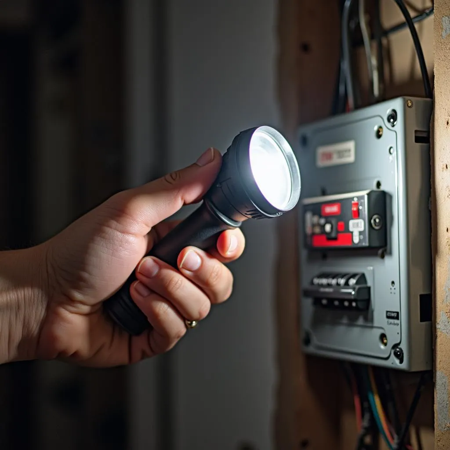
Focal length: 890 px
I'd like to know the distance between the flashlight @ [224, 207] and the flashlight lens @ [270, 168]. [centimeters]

3.5 centimeters

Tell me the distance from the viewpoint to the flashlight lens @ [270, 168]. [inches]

20.6 inches

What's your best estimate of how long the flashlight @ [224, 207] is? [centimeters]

14.5 centimeters

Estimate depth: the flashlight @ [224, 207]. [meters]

0.523 meters

